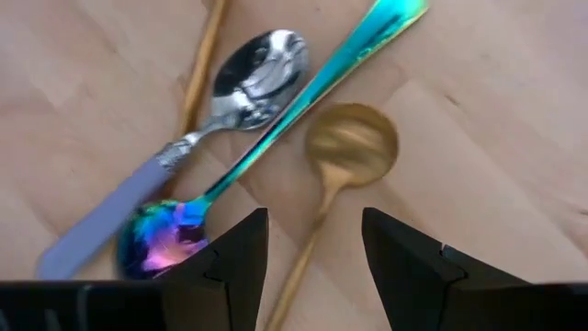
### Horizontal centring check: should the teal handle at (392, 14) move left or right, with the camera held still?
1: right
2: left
2

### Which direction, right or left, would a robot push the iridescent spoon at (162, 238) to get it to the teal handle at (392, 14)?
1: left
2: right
2

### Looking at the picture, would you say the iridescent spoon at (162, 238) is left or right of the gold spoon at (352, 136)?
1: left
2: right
1

